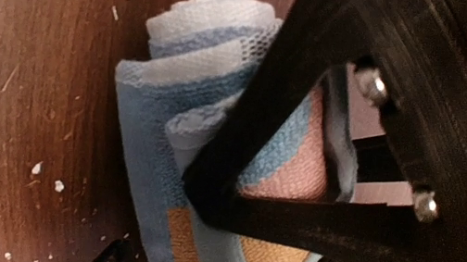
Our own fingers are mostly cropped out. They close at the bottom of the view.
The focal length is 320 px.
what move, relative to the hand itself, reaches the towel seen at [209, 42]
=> left: 0.4 cm, up: 6.7 cm, forward: 1.1 cm
